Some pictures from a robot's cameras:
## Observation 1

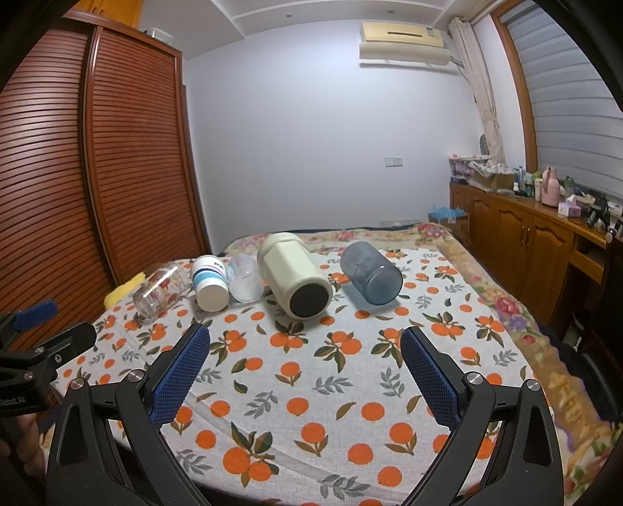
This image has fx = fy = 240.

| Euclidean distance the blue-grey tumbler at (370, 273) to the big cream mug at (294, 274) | 0.103 meters |
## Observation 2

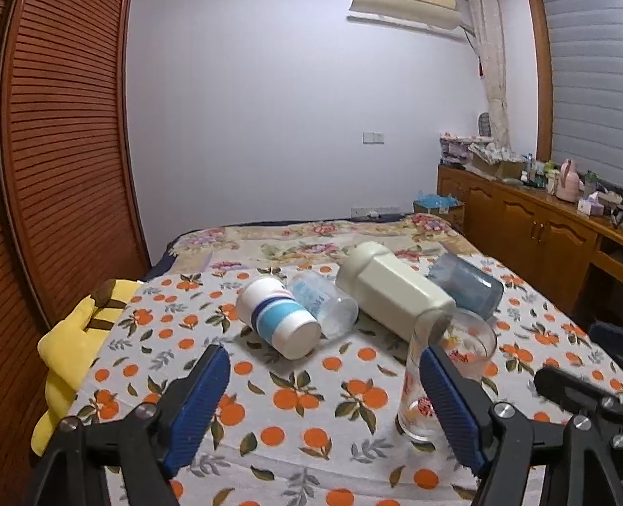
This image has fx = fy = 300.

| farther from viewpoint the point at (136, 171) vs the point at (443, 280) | The point at (136, 171) |
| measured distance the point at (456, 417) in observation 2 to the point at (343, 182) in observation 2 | 2.269 meters |
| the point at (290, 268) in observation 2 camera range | 0.510 meters |
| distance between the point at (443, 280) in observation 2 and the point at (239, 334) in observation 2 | 0.280 meters |
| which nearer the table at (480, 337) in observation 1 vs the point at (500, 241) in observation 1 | The table at (480, 337) in observation 1 |
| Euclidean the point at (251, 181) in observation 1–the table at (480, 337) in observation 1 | 2.292 meters |
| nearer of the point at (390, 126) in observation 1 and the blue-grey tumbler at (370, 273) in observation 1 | The blue-grey tumbler at (370, 273) in observation 1 |
